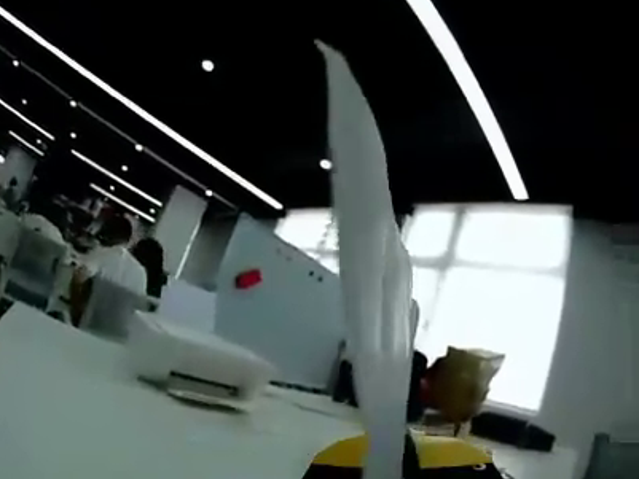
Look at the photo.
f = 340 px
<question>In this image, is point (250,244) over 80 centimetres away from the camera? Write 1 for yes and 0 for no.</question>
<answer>1</answer>
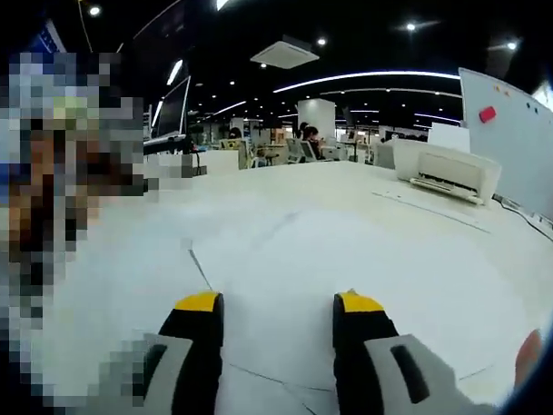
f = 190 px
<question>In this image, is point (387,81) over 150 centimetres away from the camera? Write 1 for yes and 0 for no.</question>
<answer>1</answer>
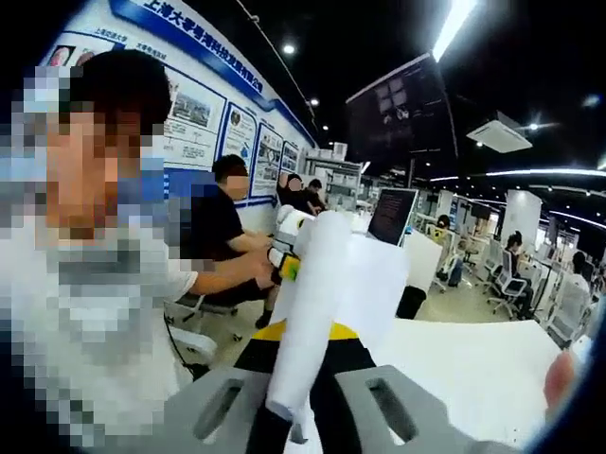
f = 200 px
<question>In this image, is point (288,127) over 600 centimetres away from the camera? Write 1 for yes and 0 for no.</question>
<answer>0</answer>
